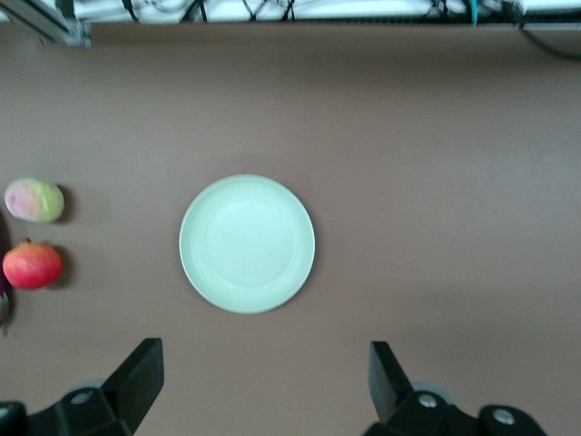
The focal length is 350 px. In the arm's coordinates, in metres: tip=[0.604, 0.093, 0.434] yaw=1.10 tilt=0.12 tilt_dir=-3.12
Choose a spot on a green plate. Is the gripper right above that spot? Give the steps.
Green plate: at (247, 243)
Going straight down, the gripper lands at: (298, 252)
Offset right in the image ≈ -0.087 m
Offset up in the image ≈ 0.014 m
Image right, in the arm's axes = (cos(yaw), sin(yaw)) = (cos(1.10), sin(1.10)) = (0.454, 0.891)
Image up, in the arm's axes = (-sin(yaw), cos(yaw)) = (-0.891, 0.454)
Move = offset right × image right + offset up × image up = -0.087 × (0.454, 0.891) + 0.014 × (-0.891, 0.454) = (-0.052, -0.071) m
Goal = tip + move = (0.604, 0.093) + (-0.052, -0.071) = (0.552, 0.022) m
Length of the move = √((-0.052)² + (-0.071)²) = 0.088 m
Lined up (within 0.02 m)? 0.088 ≥ 0.02, so no
